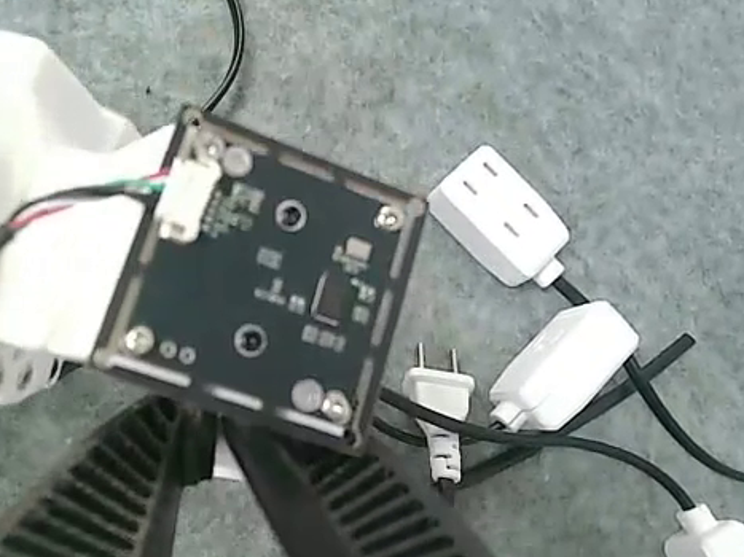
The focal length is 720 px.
[INFO] the white adapter at x=544, y=389 physical width: 2.9 centimetres.
[INFO] est. length of the white adapter at x=544, y=389: 5.6 centimetres.
